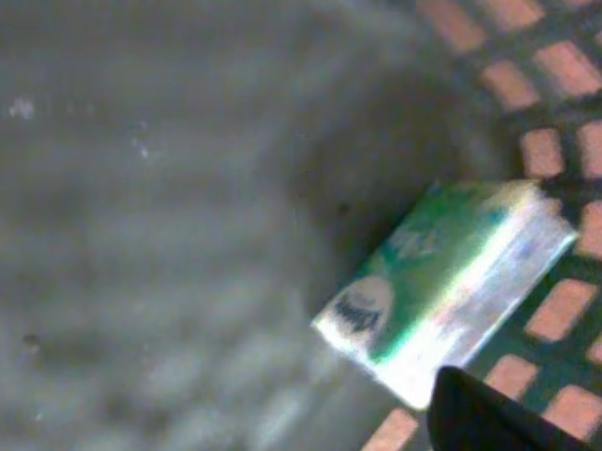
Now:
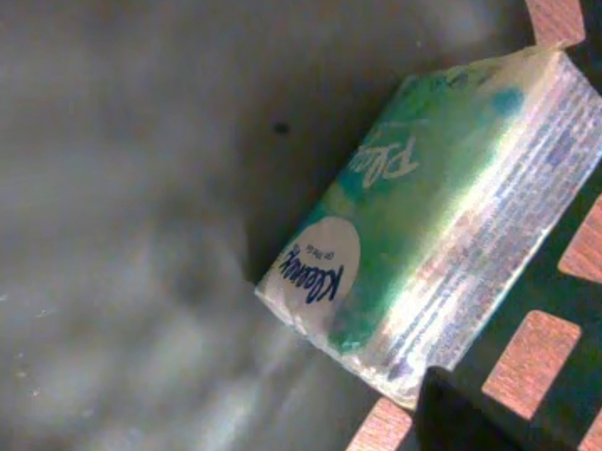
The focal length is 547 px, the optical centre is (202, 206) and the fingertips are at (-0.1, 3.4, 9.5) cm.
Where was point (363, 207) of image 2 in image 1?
[396, 271]
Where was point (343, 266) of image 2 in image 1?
[381, 309]
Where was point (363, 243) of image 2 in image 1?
[394, 296]
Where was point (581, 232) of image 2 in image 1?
[543, 304]
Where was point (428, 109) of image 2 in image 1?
[446, 212]
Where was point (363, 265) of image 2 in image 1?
[393, 310]
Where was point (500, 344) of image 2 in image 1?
[482, 375]
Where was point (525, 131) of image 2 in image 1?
[506, 236]
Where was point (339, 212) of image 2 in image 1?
[380, 273]
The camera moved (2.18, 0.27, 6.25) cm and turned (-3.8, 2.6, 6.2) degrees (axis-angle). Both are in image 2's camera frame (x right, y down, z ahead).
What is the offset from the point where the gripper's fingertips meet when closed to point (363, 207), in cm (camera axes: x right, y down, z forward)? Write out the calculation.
Match in image 1: (396, 271)
Lens distortion: small
Corrected for the turn = (396, 271) rotated by (3.8, -2.6, -6.2) degrees = (372, 214)
Parallax in x = 372 - 363 = 9 px, too small to triangulate
Estimated depth ≈ 11.9 cm
Right of the camera = (x - centre x) × depth / focal length = (363 - 202) × 11.9 / 547 = 3.5 cm
Down from the camera = (y - centre y) × depth / focal length = (207 - 206) × 11.9 / 547 = 0.0 cm
From the fingertips = (right, down, depth) - fingertips = (3.5, 0.0, 11.9) - (-0.1, 3.4, 9.5) = (3.6, -3.4, 2.4) cm
Would the fingertips close on that exact spot? no
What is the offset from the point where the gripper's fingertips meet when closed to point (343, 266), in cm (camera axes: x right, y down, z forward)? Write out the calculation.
Match in image 1: (381, 309)
Lens distortion: small, but there's too little parallax to triangulate reliably
Estimated depth ≈ 11.4 cm
Right of the camera = (x - centre x) × depth / focal length = (343 - 202) × 11.4 / 547 = 2.9 cm
Down from the camera = (y - centre y) × depth / focal length = (266 - 206) × 11.4 / 547 = 1.3 cm
From the fingertips = (right, down, depth) - fingertips = (2.9, 1.3, 11.4) - (-0.1, 3.4, 9.5) = (3.0, -2.1, 1.9) cm
Would the fingertips close on that exact spot? no
